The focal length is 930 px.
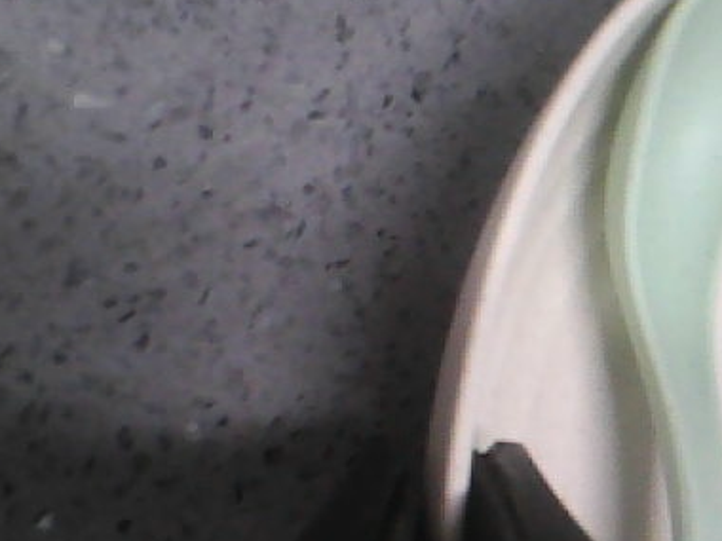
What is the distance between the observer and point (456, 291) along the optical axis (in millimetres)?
150

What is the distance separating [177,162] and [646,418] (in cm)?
8.9

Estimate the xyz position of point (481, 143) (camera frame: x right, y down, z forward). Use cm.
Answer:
(2.1, -2.2, 15.9)

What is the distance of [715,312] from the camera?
17.0 centimetres

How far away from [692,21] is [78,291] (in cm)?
10.5

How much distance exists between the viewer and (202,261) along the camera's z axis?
5.16 inches

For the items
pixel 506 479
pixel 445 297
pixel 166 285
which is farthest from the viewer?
pixel 445 297

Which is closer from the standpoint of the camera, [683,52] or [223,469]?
[223,469]

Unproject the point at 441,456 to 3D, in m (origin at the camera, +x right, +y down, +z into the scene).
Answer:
(0.010, 0.023, 0.115)

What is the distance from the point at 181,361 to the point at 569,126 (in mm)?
69

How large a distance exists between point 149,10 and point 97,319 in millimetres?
45

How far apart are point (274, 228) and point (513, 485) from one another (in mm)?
54

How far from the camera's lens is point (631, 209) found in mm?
151

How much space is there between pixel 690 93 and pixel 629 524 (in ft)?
0.243

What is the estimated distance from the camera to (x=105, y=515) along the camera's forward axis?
0.118 metres

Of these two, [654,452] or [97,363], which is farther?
[654,452]

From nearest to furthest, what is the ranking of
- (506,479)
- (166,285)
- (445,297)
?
(506,479), (166,285), (445,297)

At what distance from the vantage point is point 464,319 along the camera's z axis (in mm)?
123

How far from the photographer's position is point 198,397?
12.7cm

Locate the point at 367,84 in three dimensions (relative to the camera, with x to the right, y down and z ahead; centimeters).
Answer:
(0.1, -3.0, 15.1)

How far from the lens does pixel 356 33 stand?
0.152 m

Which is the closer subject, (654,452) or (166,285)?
(166,285)

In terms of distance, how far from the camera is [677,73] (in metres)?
0.153
